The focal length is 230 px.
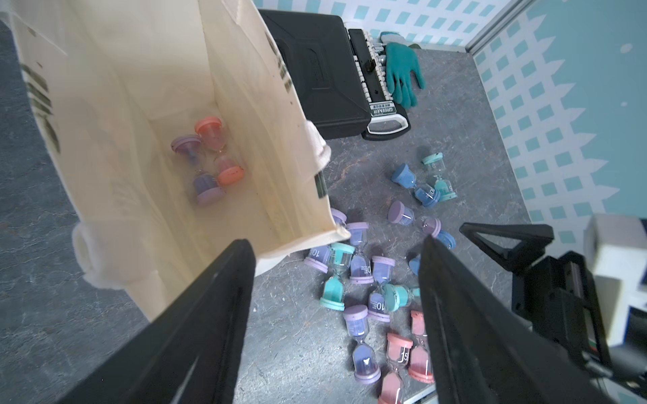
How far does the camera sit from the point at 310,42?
1.397ft

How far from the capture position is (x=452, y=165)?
0.569 metres

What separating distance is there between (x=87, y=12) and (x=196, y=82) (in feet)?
0.444

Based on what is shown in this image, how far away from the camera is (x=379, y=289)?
0.430 meters

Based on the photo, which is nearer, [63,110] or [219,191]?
[63,110]

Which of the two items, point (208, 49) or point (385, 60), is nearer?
point (208, 49)

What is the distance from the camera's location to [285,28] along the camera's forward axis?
413 mm

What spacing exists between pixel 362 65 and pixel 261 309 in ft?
1.594

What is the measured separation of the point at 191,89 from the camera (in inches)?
12.91

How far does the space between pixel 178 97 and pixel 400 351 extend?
53.4 centimetres

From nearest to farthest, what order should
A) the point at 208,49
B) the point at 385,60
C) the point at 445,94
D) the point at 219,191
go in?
the point at 208,49 → the point at 219,191 → the point at 385,60 → the point at 445,94

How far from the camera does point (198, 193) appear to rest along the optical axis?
33.5 centimetres

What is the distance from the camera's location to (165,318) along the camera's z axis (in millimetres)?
57

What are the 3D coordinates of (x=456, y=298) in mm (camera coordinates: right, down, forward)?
(41, 30, 70)

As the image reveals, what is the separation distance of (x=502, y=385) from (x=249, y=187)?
36.1 cm

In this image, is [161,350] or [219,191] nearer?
[161,350]

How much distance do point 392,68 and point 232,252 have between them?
55.5cm

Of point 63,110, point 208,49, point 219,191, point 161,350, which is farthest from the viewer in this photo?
point 219,191

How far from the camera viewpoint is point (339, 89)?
42.3 cm

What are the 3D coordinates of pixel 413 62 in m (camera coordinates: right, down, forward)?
(0.216, -0.303, 0.551)

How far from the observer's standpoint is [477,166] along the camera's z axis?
599 millimetres

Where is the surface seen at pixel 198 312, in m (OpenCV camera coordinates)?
(-0.034, 0.030, 0.062)

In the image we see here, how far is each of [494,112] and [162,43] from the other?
845mm
